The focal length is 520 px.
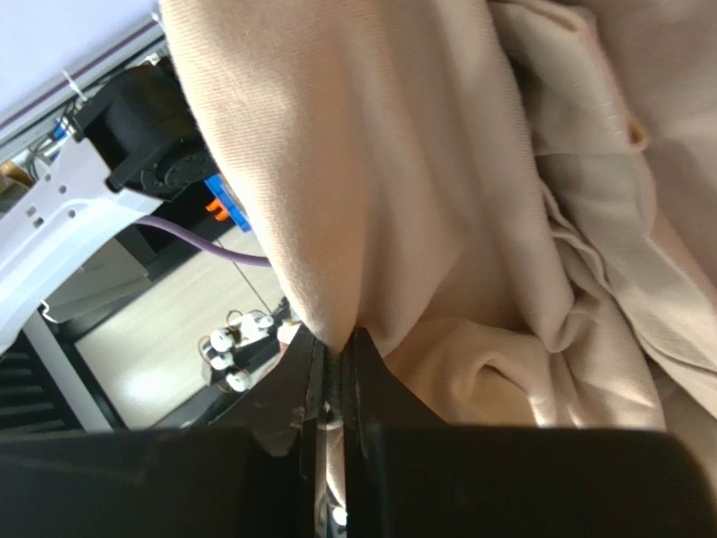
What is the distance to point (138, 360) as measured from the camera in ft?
14.653

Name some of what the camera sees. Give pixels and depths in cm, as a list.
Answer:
- beige t-shirt (413,170): 12.4 cm

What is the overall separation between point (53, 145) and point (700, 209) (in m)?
0.806

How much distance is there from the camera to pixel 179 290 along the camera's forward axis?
459.3cm

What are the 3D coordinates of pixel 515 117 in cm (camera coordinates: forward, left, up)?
(13.0, -3.9, 3.8)

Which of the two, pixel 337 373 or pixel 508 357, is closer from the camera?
pixel 337 373

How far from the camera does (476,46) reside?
118mm

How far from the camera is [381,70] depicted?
0.354 feet

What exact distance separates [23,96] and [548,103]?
74.4cm

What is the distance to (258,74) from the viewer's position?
9.4 cm

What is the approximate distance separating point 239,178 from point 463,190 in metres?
0.066

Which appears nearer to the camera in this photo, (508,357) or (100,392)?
(508,357)

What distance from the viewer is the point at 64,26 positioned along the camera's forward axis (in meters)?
0.624

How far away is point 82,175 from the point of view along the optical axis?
361 mm

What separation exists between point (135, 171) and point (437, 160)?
0.926 feet

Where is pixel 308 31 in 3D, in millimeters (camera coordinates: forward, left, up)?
(96, 9, 44)

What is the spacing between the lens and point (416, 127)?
0.409ft

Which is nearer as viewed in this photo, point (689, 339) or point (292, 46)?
point (292, 46)
